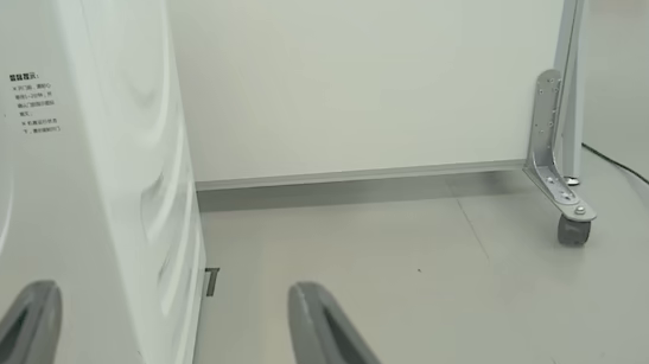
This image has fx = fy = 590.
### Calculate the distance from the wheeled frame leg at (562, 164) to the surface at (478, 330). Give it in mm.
Roughly 382mm.

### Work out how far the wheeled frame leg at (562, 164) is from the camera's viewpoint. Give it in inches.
Looks like 42.9in.

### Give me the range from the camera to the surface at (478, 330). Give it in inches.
Roughly 32.4in from the viewpoint.

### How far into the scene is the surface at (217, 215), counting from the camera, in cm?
Around 117.0cm.

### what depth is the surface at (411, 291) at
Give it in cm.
Close to 91.1cm.

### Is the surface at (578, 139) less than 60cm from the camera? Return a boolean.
False

